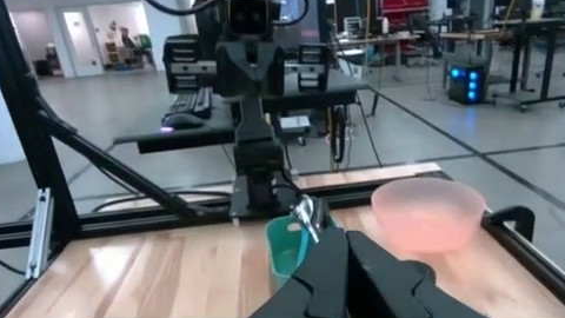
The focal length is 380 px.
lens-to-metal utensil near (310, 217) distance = 0.572 meters
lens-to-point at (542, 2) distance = 3.975 meters
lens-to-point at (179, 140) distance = 1.143 meters
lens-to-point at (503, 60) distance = 5.085 meters
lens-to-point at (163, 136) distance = 1.138 meters
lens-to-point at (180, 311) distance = 0.505 meters
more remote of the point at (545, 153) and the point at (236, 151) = The point at (545, 153)
